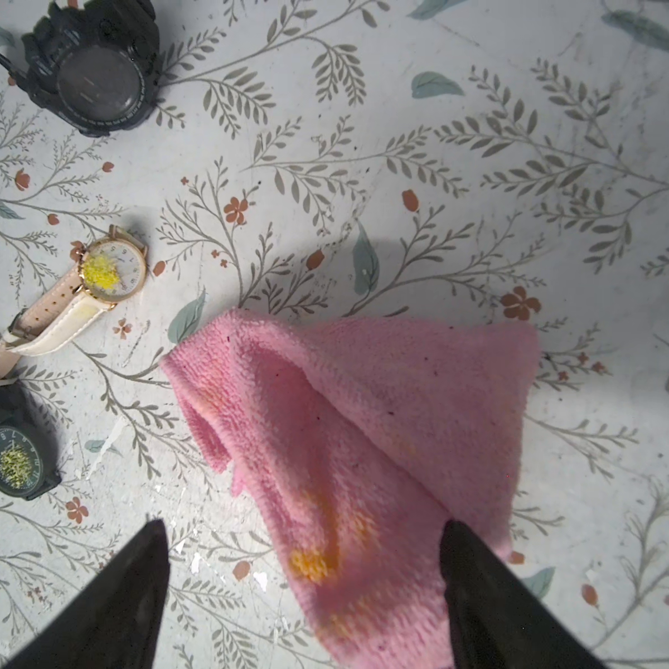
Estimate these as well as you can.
> For the gripper to line itself up with the pink cloth near column 284, row 396, does it need to move left or right?
left
> Could you check if the pink cloth near column 284, row 396 is to the left or right of the dark watch near column 16, row 447 in this image?
right
> Gripper needs to line up with the cream watch near column 109, row 275. Right or left?
left
> Relative to the photo, should the dark watch near column 16, row 447 be pushed down or up so it arrives at the cream watch near column 109, row 275?
up
> The dark watch near column 16, row 447 is where the pink cloth near column 284, row 396 needs to go. Does it have to move closer to the camera or farther from the camera?
farther
> can you tell me if the pink cloth near column 284, row 396 is down or up from the cream watch near column 109, row 275 in the picture?
down
> gripper goes 90 mm forward, fingertips past the cream watch near column 109, row 275? Reply YES or NO.
NO
